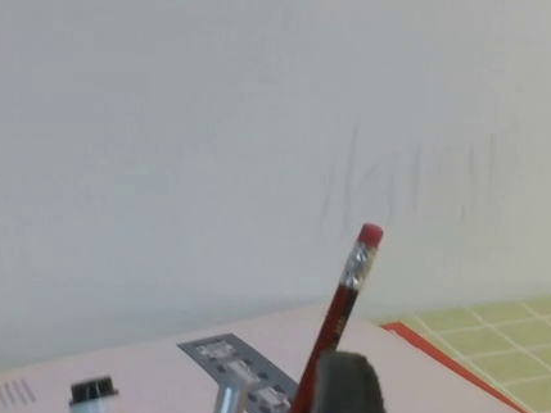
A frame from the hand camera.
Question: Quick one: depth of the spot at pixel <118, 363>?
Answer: About 52.1 centimeters.

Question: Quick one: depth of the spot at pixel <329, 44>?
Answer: About 55.6 centimeters.

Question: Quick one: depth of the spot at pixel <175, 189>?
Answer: About 55.2 centimeters.

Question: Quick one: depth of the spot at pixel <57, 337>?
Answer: About 55.7 centimeters.

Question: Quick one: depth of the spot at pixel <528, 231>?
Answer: About 66.1 centimeters.

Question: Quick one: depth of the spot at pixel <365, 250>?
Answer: About 24.2 centimeters.

